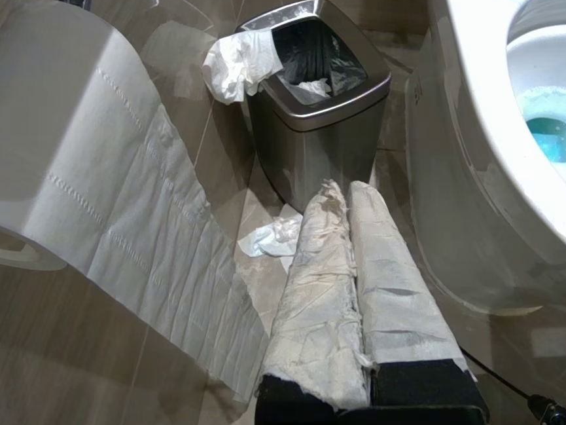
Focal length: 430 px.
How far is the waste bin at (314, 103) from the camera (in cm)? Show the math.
Physical size: about 21.6 cm
Opposite edges: (251, 115), (388, 90)
Apparent size = sqrt((388 - 251)^2 + (115 - 90)^2) = 139 px
Distance from the camera = focal length * physical size / apparent size = 430 * 21.6 / 139 = 66.8 cm
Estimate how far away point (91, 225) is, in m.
0.176
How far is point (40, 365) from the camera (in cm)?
29.2
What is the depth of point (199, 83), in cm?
54.2
